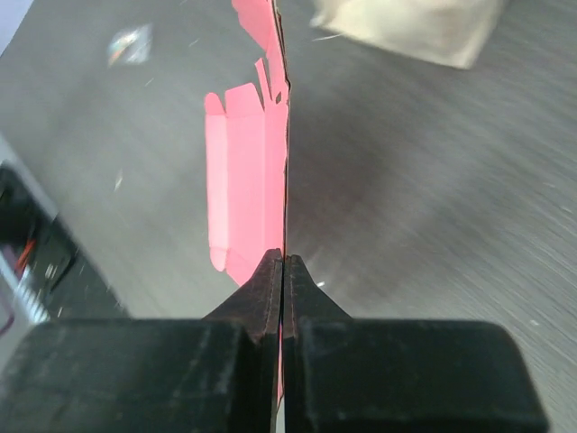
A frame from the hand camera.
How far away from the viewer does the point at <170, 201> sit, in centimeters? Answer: 39.9 centimeters.
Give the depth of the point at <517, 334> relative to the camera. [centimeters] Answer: 27.3 centimeters.
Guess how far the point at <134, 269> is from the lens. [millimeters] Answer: 413 millimeters.
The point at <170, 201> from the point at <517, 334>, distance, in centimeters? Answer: 35.5 centimeters.
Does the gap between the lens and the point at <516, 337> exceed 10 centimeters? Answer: Yes.
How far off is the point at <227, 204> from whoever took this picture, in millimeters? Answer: 345 millimeters.
